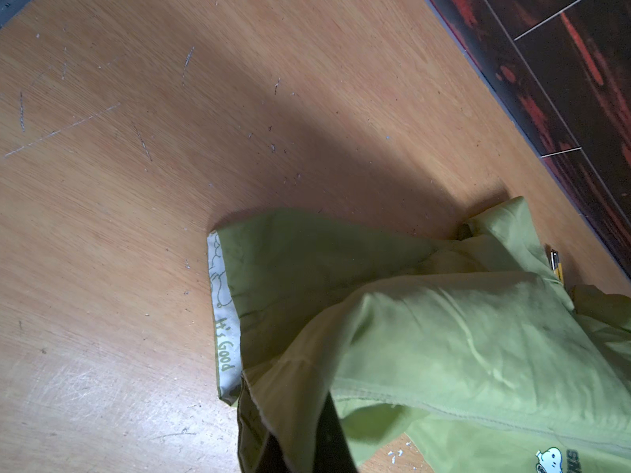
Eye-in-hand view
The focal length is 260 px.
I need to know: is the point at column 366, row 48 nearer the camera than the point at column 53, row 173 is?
no
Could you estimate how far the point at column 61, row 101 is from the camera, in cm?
It's 19.8 cm away.
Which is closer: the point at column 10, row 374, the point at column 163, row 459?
The closer one is the point at column 10, row 374.
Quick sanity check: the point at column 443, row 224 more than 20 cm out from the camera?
yes
